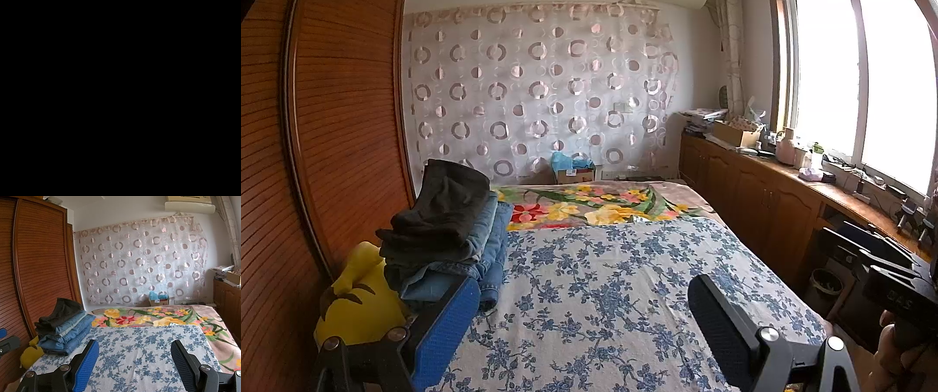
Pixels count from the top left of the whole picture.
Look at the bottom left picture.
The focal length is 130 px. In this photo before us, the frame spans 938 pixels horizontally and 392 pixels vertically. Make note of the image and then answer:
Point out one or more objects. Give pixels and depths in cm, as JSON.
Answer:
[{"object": "blue-flowered sheet", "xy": [140, 365], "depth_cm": 33.0}]

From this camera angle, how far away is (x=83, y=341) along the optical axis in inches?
19.75

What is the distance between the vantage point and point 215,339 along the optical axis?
675 mm

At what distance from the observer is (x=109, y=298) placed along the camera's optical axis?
7.254 feet

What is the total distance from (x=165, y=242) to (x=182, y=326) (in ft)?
5.395

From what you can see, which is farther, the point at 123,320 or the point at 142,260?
the point at 142,260

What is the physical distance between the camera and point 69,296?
4.219 ft

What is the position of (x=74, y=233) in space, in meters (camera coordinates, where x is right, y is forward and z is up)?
(-0.865, 2.141, 1.141)

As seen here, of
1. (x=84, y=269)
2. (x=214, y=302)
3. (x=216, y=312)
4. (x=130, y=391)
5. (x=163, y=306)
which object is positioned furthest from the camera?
(x=84, y=269)

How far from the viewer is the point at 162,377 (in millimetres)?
270

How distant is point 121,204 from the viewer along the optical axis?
1847mm

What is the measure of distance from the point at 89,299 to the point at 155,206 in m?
1.962

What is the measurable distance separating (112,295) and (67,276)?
3.398 feet

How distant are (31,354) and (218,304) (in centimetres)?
222.0

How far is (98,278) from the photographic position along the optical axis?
219.1cm

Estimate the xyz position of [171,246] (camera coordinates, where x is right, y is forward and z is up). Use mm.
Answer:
(740, 1790, 741)

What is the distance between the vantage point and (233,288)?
3.835 ft

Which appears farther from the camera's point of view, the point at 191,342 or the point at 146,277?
the point at 146,277
